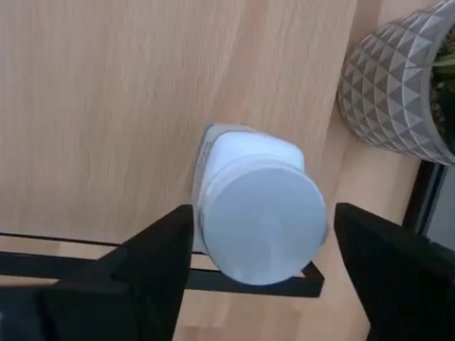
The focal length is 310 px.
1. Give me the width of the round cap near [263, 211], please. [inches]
Something like 1.5 inches.
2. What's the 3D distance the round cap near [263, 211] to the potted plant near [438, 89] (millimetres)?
I'd say 188 millimetres.
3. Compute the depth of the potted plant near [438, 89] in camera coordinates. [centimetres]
20.9 centimetres from the camera.
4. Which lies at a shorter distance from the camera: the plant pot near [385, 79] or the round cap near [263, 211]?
I'd say the round cap.
